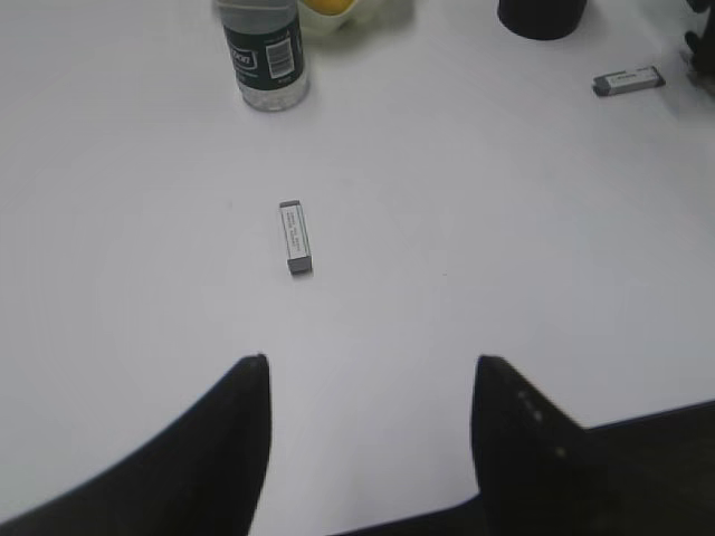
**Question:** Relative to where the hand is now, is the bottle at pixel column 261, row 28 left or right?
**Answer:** left

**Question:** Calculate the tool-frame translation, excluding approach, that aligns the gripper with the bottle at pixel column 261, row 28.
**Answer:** left: 7.4 centimeters, up: 8.3 centimeters

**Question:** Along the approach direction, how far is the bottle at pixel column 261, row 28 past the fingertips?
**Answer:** 31.7 centimeters

